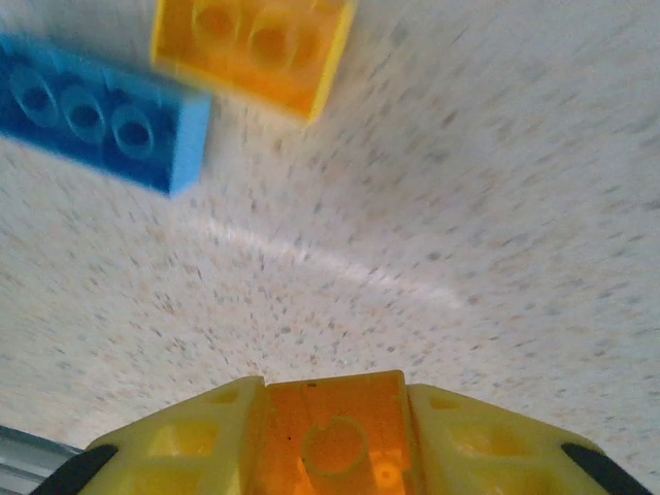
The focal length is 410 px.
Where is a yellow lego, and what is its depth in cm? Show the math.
Pixel: (273, 51)
Edges: (152, 60), (338, 60)
Span in the image = 338 − 152 = 186 px
Real span ≈ 5.1 cm
Depth = focal length × real span / span in the image = 410 × 5.1 / 186 = 11.2 cm
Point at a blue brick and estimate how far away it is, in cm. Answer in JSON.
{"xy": [134, 126], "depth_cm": 12.2}
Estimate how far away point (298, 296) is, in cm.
16.6
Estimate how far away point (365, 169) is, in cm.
13.8
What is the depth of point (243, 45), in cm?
10.6
